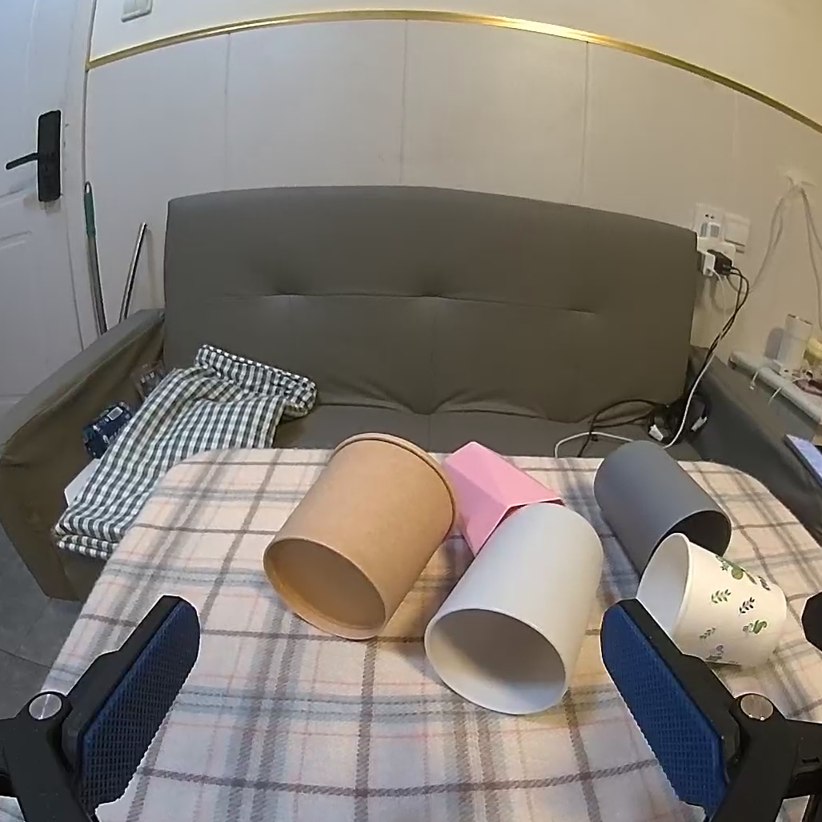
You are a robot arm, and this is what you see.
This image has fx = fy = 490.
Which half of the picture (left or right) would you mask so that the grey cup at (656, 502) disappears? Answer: right
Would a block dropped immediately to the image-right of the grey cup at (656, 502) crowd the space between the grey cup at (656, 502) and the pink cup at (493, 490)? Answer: no
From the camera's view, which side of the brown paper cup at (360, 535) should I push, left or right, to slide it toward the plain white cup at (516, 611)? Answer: left
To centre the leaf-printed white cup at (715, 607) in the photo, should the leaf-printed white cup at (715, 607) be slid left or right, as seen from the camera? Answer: left
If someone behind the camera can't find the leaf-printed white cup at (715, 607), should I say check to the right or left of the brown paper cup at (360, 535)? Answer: right
